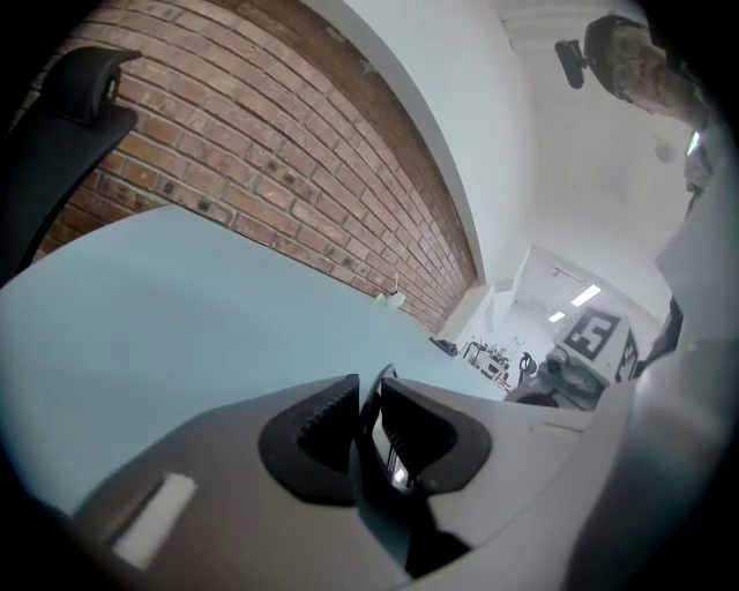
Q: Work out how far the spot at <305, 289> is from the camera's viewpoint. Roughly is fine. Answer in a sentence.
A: In camera coordinates, the spot at <305, 289> has a depth of 15 inches.
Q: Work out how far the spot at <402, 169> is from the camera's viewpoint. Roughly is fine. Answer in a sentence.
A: In camera coordinates, the spot at <402, 169> has a depth of 24 inches.
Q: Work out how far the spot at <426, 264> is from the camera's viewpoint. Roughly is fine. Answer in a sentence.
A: In camera coordinates, the spot at <426, 264> has a depth of 40 inches.
